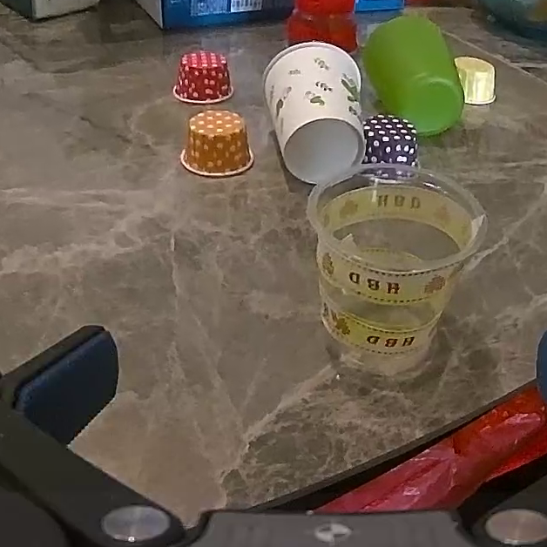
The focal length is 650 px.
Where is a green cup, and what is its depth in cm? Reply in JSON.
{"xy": [405, 58], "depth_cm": 48.3}
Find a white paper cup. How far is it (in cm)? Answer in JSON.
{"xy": [314, 78], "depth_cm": 42.1}
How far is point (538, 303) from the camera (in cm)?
34.0
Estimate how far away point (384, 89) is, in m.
0.49
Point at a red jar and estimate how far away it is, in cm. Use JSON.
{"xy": [323, 15], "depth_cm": 60.2}
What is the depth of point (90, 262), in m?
0.34
